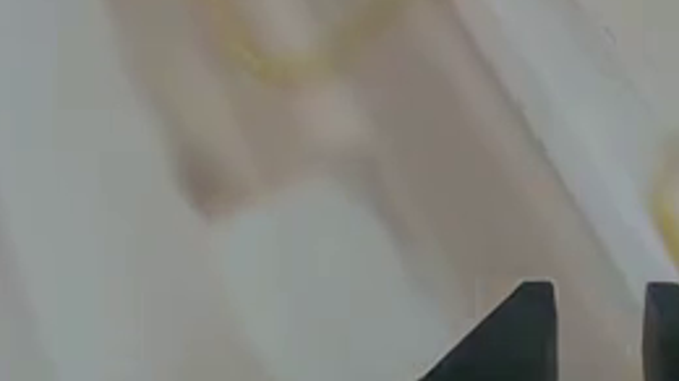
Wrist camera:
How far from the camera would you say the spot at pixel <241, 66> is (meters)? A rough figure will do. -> Somewhere near 0.23 m.
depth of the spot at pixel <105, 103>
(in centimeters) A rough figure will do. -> About 23 cm.
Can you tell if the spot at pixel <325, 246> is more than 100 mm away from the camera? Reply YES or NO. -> YES
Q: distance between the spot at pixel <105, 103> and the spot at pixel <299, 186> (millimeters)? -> 57 mm or so.
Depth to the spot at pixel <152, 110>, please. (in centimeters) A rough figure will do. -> It's about 23 cm away.
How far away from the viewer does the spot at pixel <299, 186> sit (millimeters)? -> I'd say 210 mm.
